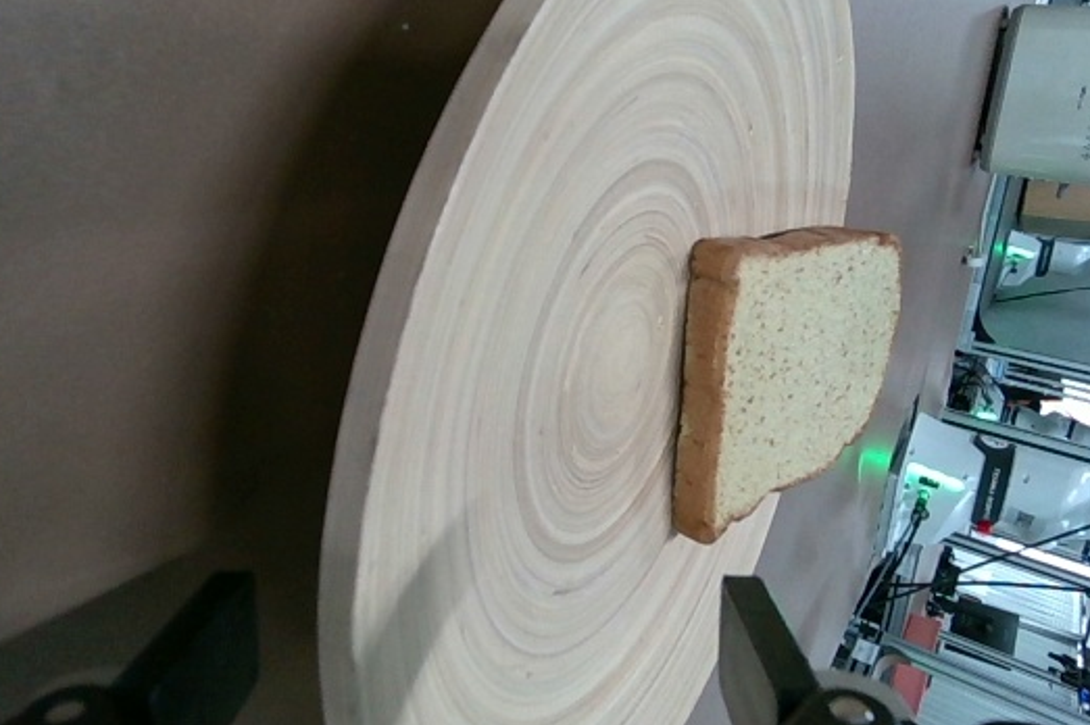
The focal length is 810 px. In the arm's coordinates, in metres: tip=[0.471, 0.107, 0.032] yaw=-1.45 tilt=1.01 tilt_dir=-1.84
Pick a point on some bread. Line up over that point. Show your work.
Bread: at (795, 363)
Going straight down, the gripper lands at: (436, 565)
Error right in the picture ≈ 0.193 m
Error up in the picture ≈ -0.037 m (as if seen from straight overhead; perspective puts the point's pixel above the landing spot)
Picture right, in the arm's axes = (cos(yaw), sin(yaw)) = (cos(-1.45), sin(-1.45)) = (0.121, -0.993)
Picture up, in the arm's axes = (-sin(yaw), cos(yaw)) = (0.993, 0.121)
Move = error right × picture right + error up × picture up = 0.193 × (0.121, -0.993) + (-0.037) × (0.993, 0.121) = (-0.013, -0.196) m
New position = tip + move = (0.471, 0.107) + (-0.013, -0.196) = (0.458, -0.089) m
Distance to move = √((-0.013)² + (-0.196)²) = 0.196 m
Lined up before the move (within 0.02 m)? 0.196 ≥ 0.02, so no
